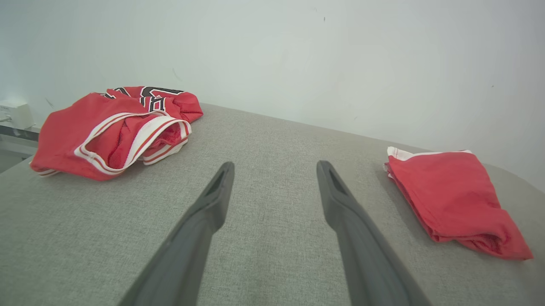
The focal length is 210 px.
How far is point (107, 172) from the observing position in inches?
8.66

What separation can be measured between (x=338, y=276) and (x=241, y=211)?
0.395ft

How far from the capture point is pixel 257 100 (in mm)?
658

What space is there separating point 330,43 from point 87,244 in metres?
0.654

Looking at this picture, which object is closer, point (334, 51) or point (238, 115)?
point (238, 115)

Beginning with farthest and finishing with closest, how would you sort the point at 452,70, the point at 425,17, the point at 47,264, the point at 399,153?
the point at 452,70 > the point at 425,17 > the point at 399,153 > the point at 47,264

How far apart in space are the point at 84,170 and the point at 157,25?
540 millimetres

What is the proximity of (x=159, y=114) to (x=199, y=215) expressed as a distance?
29.6cm

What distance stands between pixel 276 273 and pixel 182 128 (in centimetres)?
21.5

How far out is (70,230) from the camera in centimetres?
18.6

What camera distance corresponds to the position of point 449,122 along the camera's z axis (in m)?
0.661

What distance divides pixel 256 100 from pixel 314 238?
1.722 feet

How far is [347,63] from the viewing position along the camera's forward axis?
592 millimetres

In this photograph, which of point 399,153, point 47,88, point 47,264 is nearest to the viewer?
point 47,264

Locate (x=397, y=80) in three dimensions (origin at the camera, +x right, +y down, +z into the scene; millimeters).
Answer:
(376, -243, 609)

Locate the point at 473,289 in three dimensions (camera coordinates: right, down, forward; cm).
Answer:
(22.2, 14.2, 21.1)

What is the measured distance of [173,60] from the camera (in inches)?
23.96

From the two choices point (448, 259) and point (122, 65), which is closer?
point (448, 259)

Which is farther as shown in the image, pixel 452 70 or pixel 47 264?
pixel 452 70

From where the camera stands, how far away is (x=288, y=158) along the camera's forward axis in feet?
1.089

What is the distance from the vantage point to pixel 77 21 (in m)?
0.563

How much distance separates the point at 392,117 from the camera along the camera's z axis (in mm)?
664

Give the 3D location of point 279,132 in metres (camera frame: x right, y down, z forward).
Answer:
(0.014, -0.058, 0.414)
